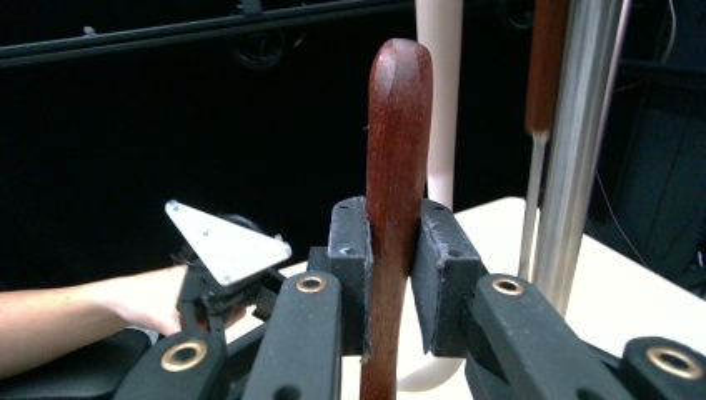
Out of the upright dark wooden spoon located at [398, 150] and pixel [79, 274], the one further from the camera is pixel [79, 274].
